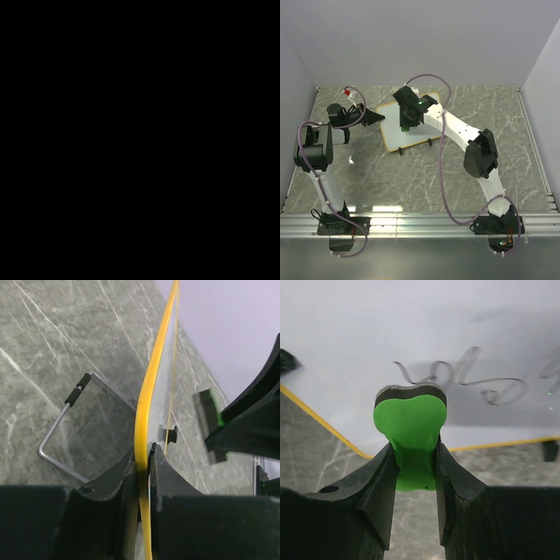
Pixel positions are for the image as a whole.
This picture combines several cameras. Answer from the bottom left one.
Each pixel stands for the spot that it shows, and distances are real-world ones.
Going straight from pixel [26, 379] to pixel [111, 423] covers 11.9 centimetres.
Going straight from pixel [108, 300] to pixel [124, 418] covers 27.1 centimetres.
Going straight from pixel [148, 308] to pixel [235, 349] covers 34.9 centimetres.
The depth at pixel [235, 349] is 76.9 centimetres.
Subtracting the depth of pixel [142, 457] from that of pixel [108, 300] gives 35.2 centimetres.
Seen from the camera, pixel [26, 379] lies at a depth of 25.6 centimetres.
